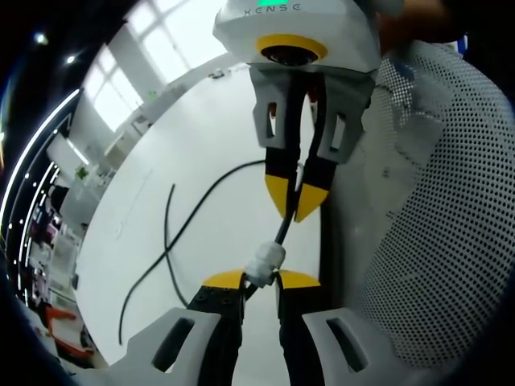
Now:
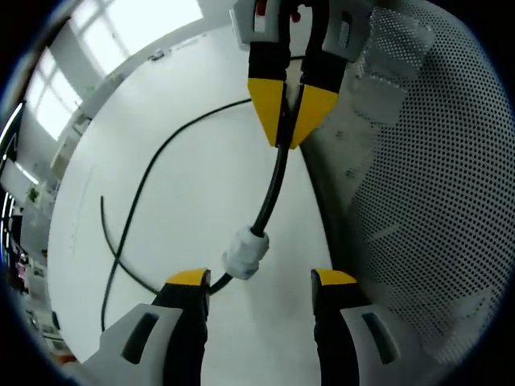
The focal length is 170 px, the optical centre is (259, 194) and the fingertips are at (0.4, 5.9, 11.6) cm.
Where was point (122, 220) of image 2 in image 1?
[180, 223]
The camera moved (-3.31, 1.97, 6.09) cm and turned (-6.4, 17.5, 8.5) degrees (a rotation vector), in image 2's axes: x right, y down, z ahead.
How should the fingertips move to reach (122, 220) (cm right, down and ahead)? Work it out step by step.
Same point in image 1: (180, 223)
Lens distortion: too large to triangulate
Depth by eye ≈ 21.7 cm
Right of the camera ≈ -23.1 cm
Down from the camera ≈ 4.5 cm
From the fingertips = (right, down, depth) − fingertips = (-23.1, 4.5, 21.7) − (0.4, 5.9, 11.6) = (-23.5, -1.4, 10.1) cm
Between the fingers? no
